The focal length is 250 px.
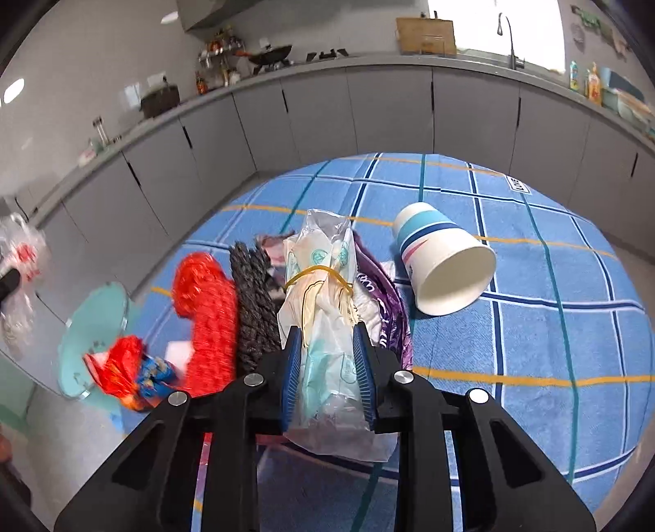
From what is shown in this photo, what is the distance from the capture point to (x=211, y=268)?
0.215 metres

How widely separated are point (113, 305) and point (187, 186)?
48.19 inches

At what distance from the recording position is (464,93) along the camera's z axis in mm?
814

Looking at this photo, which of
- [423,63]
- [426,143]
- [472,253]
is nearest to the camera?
[472,253]

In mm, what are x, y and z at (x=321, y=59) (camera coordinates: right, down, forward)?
(-15, -1204, 1089)

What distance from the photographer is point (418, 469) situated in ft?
0.134

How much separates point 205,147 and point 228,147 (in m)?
0.196

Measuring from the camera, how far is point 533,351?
14.3 centimetres

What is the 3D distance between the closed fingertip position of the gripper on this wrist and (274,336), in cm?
5.2

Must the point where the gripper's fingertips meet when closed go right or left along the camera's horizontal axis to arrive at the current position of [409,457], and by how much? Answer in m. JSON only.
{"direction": "right", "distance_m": 0.019}

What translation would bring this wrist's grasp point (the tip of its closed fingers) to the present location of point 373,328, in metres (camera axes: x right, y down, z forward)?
(0.031, 0.003, 0.034)

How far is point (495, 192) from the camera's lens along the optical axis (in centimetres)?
27.9

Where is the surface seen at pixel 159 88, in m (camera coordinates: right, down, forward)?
(-1.045, -1.142, 1.030)

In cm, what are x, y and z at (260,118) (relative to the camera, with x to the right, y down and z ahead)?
(-41.5, -97.5, 139.7)

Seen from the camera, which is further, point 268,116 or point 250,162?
point 250,162

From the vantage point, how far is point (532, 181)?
0.920 metres

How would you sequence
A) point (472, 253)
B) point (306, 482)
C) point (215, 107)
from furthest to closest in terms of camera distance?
point (215, 107)
point (472, 253)
point (306, 482)

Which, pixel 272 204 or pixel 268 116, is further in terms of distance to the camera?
pixel 268 116

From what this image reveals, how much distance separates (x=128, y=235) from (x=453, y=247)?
4.582ft

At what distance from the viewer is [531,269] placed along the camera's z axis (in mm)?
193

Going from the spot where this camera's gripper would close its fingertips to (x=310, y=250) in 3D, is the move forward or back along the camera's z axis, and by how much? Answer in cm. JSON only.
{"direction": "forward", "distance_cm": 2.0}

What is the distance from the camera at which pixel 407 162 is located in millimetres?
360

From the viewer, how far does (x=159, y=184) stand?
3.611 feet

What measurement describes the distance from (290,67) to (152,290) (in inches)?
54.10

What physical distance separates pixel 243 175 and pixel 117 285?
60.96 inches

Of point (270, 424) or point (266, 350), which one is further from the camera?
point (266, 350)

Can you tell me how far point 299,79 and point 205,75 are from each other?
43.70 inches
